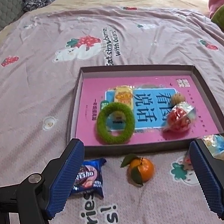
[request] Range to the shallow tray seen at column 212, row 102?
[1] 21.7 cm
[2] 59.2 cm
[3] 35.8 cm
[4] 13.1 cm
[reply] 3
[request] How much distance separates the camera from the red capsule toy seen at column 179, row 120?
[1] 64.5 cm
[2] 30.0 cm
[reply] 2
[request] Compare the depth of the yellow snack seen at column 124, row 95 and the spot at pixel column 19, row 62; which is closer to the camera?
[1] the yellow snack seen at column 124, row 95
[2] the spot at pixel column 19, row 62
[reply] 1
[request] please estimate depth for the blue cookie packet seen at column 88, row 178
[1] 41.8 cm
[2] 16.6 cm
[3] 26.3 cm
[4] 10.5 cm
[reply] 3
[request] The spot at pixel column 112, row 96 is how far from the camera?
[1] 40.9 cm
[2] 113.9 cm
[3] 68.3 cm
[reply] 1
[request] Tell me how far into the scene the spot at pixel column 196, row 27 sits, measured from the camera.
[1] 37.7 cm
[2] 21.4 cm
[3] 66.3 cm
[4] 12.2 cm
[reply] 3
